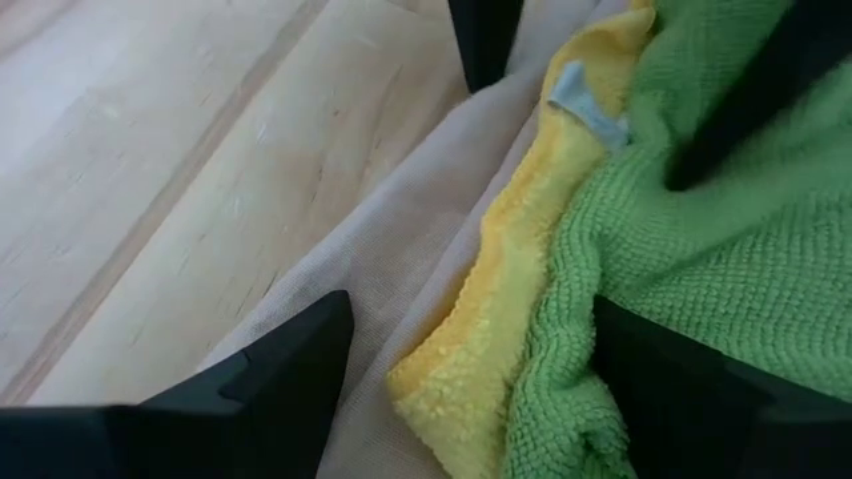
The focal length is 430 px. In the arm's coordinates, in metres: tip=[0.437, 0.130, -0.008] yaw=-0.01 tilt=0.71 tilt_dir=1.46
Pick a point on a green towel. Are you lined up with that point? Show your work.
Green towel: pixel (666, 266)
Spot straight below the gripper: (468, 314)
Offset right in the image ≈ 0.046 m
Offset up in the image ≈ 0.010 m
Image right, in the arm's axes = (cos(yaw), sin(yaw)) = (cos(-0.01), sin(-0.01)) = (1.000, -0.010)
Image up, in the arm's axes = (-sin(yaw), cos(yaw)) = (0.010, 1.000)
Move = offset right × image right + offset up × image up = 0.046 × (1.000, -0.010) + 0.010 × (0.010, 1.000) = (0.046, 0.010) m
Target = tip + move = (0.437, 0.130) + (0.046, 0.010) = (0.483, 0.140) m
Distance to move = √(0.046² + 0.010²) = 0.047 m
Lined up (within 0.02 m)? 0.047 ≥ 0.02, so no
